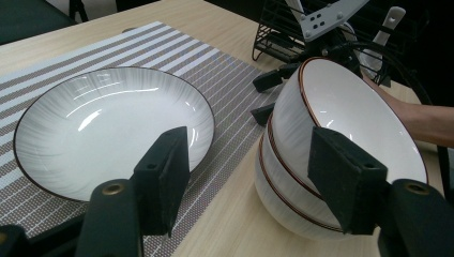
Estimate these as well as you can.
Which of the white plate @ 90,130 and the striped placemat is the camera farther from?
the striped placemat
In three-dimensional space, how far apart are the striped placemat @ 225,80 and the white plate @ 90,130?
20.0 centimetres
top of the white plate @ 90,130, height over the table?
3.0 centimetres
